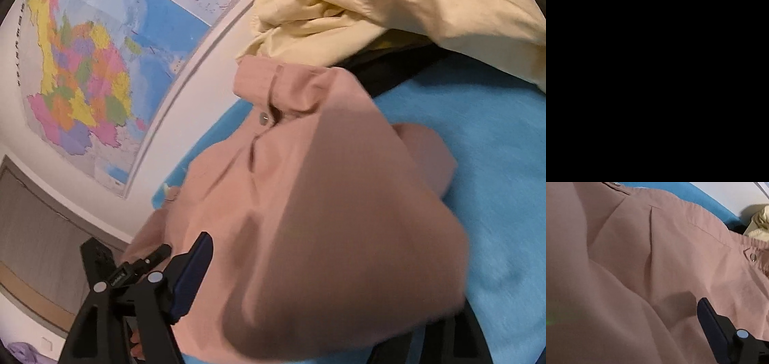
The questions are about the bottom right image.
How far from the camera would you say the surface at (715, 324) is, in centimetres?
9.5 centimetres.
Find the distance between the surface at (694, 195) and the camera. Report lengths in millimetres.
288 millimetres.
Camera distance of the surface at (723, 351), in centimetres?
8.0 centimetres.
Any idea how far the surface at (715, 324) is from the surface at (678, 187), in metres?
0.256 metres.
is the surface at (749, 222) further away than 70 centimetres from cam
No.
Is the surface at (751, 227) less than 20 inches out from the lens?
Yes.
